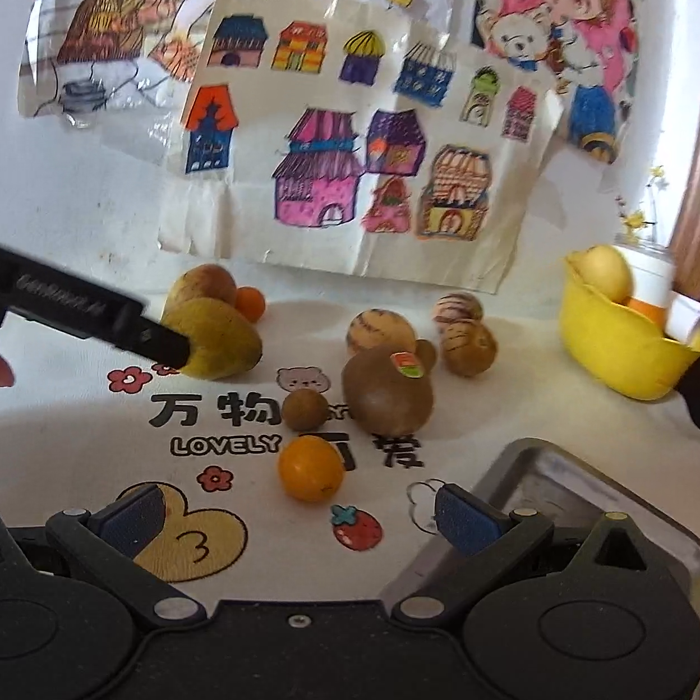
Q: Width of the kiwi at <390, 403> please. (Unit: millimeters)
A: 55 millimetres
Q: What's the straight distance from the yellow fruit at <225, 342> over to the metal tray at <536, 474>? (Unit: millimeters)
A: 226 millimetres
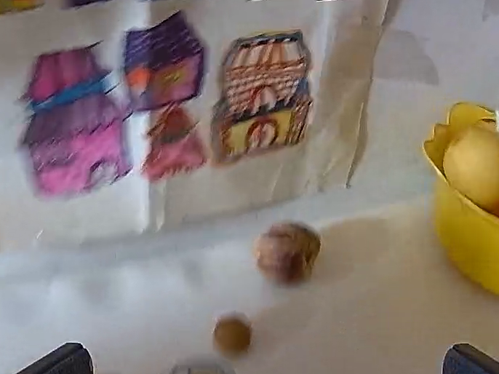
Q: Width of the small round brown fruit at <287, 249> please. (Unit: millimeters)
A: 48 millimetres
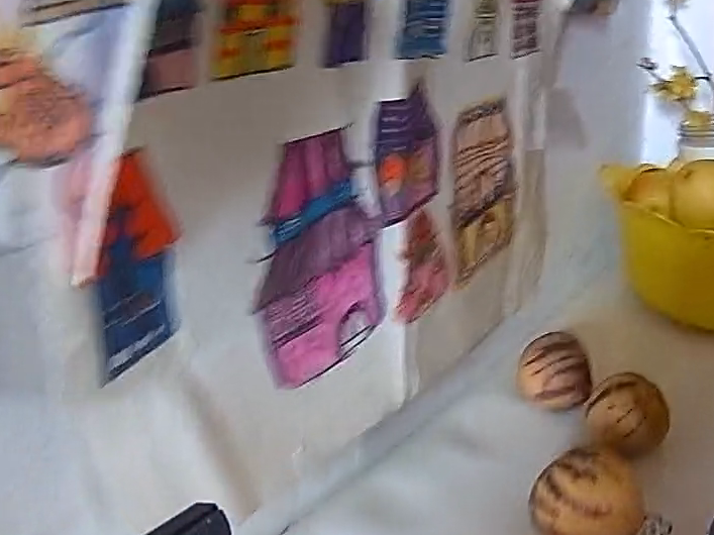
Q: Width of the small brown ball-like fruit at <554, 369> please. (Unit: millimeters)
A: 44 millimetres
